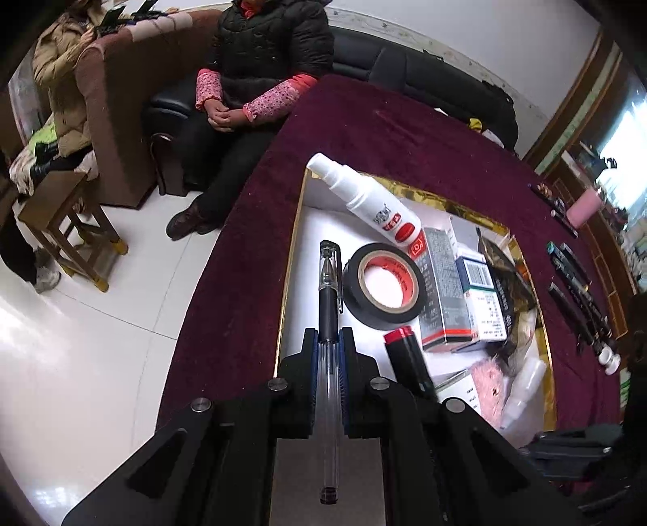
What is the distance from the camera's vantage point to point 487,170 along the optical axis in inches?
14.07

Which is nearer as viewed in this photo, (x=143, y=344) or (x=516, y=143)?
(x=143, y=344)

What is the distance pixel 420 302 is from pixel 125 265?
3.765ft

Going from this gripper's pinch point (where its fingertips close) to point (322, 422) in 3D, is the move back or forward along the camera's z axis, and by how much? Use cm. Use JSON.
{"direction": "back", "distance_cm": 2.4}

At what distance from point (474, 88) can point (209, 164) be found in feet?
4.805

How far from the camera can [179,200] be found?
3.418 feet

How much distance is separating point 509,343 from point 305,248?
0.167m

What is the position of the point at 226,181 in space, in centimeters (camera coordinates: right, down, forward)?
(-33.6, -32.2, 77.3)

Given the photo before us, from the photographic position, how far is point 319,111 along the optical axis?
306mm

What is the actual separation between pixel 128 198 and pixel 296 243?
122.9 cm

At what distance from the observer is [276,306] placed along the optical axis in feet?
0.511

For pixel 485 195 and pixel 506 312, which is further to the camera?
pixel 485 195

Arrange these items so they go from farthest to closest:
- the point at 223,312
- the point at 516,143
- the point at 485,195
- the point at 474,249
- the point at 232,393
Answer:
the point at 516,143, the point at 485,195, the point at 474,249, the point at 223,312, the point at 232,393

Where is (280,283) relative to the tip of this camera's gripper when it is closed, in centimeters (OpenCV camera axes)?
(-2.8, -2.8, 3.2)

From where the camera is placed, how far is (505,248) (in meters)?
0.208

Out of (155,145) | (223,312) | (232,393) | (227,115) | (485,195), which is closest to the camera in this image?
(232,393)

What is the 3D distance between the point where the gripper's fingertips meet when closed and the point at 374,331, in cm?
4.3

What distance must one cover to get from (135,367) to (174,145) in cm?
84.9

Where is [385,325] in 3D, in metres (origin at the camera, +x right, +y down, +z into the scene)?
(0.039, 0.032, 0.153)

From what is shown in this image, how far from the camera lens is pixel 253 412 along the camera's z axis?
0.209ft

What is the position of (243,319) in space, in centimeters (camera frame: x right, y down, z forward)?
(-4.9, 2.8, 14.7)

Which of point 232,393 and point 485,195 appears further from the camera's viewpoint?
point 485,195

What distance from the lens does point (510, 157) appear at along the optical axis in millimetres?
474

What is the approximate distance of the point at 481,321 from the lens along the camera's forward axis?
0.476 ft

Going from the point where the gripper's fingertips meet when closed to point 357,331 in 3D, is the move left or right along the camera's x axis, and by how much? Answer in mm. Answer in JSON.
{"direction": "right", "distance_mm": 22}

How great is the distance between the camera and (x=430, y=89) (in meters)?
0.966

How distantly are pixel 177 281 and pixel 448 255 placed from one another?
0.963m
